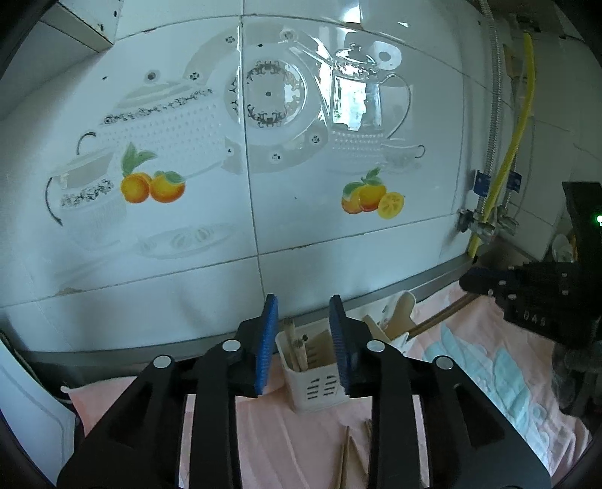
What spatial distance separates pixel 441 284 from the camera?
38.9cm

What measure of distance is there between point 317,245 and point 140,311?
0.23m

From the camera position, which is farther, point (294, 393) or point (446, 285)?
point (446, 285)

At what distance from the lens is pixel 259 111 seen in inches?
7.08

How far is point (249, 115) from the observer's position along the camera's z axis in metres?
0.18

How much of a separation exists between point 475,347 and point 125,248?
1.921 feet

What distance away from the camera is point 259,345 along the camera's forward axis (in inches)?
3.15

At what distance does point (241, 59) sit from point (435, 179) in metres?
0.29

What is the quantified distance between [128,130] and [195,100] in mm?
66

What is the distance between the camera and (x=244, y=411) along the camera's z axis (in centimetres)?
27.1

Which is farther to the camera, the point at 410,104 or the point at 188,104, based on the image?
the point at 410,104

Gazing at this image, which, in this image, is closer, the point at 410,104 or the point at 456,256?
the point at 410,104

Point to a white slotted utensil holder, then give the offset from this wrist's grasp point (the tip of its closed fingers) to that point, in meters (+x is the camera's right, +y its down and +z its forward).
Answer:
(314, 380), offset (0.013, 0.116, 0.093)

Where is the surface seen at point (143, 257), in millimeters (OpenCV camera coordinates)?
(-164, 14, 197)

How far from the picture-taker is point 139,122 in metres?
0.14

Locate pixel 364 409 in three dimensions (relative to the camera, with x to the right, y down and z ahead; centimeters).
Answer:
(9.3, 24.9, 27.4)

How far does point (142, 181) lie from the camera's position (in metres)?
0.17

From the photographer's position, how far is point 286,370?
215 millimetres
